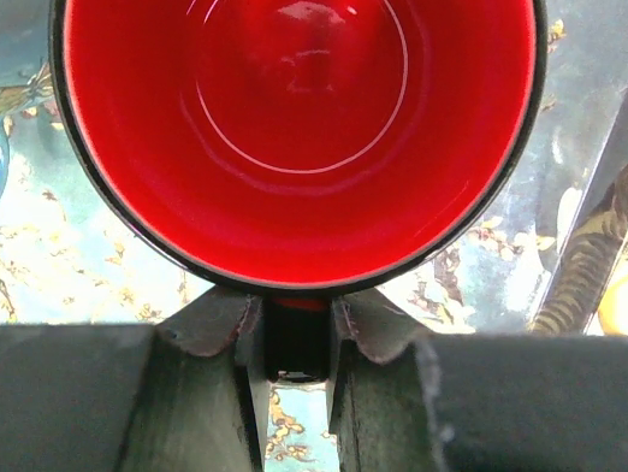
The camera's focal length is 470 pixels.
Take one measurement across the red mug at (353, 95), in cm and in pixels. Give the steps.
Physical span ≈ 9.2 cm
Edges: (57, 95), (539, 95)
Span in pixels = 539 - 57 = 482 px
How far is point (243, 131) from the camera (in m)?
0.132
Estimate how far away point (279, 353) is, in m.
0.105
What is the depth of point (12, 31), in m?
0.117
